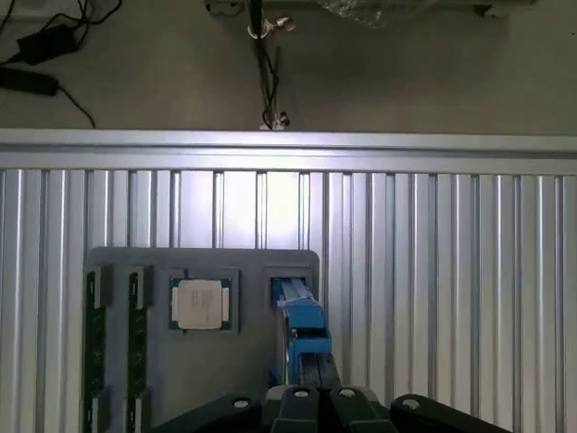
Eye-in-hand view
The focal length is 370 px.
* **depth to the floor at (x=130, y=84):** 118.6 cm
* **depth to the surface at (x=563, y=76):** 123.1 cm
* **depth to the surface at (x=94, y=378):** 29.9 cm
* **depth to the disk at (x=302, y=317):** 17.0 cm
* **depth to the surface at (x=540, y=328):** 33.5 cm
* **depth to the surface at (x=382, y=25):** 113.4 cm
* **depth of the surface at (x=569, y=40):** 124.0 cm
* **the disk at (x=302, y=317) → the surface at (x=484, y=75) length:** 134.4 cm
